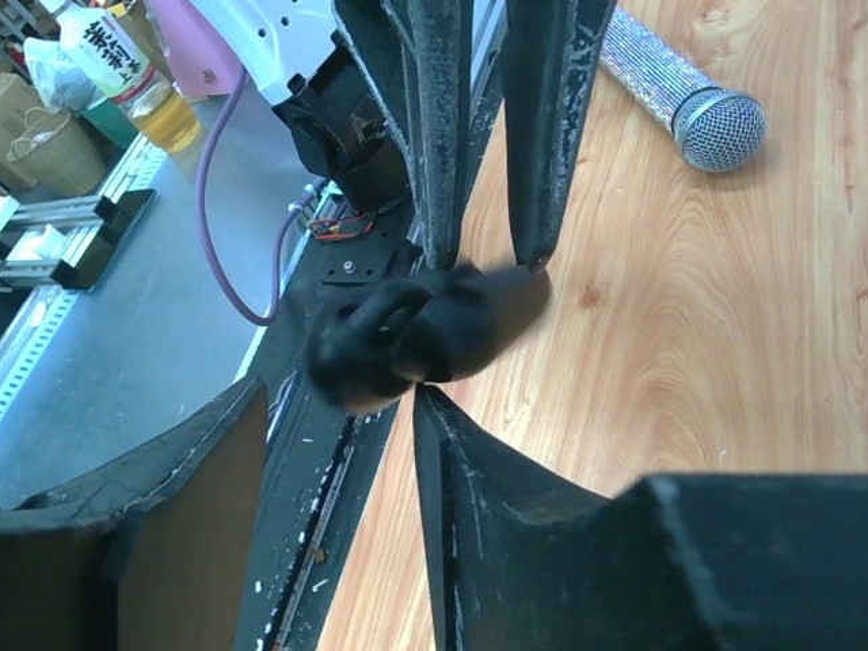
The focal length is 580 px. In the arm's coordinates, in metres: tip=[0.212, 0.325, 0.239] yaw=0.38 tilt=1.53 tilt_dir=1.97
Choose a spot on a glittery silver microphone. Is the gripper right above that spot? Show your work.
Glittery silver microphone: at (712, 118)
Spot straight below the gripper: (535, 585)
Gap right in the picture ≈ 0.167 m
Gap up in the picture ≈ 0.243 m
Picture right, in the arm's axes = (cos(yaw), sin(yaw)) = (cos(0.38), sin(0.38)) = (0.929, 0.371)
Picture up, in the arm's axes = (-sin(yaw), cos(yaw)) = (-0.371, 0.929)
Move = gap right · picture right + gap up · picture up = 0.167 · (0.929, 0.371) + 0.243 · (-0.371, 0.929) = (0.065, 0.288) m
Target = tip + move = (0.212, 0.325) + (0.065, 0.288) = (0.277, 0.613) m
Length of the move = √(0.065² + 0.288²) = 0.295 m
Lined up (within 0.02 m)? 0.295 ≥ 0.02, so no
